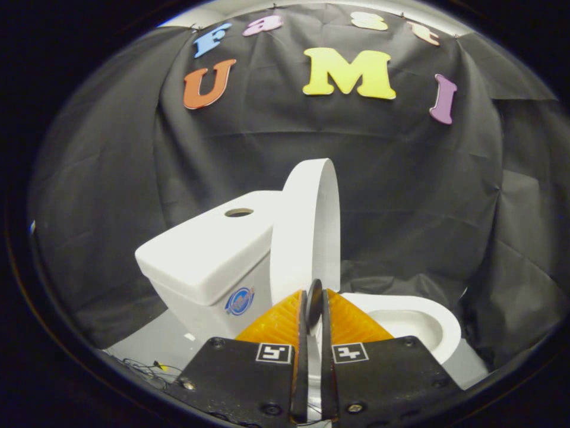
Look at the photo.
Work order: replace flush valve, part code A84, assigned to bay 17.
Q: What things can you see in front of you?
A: A toilet, colourful letters, black cloth, gripper fingers and some cables.
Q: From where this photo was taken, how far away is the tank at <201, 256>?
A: The tank at <201, 256> sits about 177mm away.
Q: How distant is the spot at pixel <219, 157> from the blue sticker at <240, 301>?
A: Estimated: 880mm.
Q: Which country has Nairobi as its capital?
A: Kenya
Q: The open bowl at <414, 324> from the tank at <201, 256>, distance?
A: Around 563mm, point to point.
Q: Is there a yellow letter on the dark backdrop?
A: Yes, there is a yellow letter M on the backdrop.
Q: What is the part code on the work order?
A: The part code on the work order is A84.
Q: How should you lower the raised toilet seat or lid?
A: Guide it down slowly with a steady hold so it doesn't slam onto the bowl.
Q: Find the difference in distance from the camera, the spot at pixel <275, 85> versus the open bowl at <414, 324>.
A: Roughly 329mm farther from the camera.
